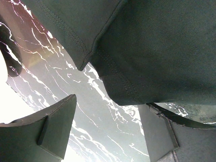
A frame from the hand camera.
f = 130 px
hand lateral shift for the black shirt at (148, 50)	3.6 centimeters right
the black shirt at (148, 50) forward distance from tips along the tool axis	1.2 centimeters
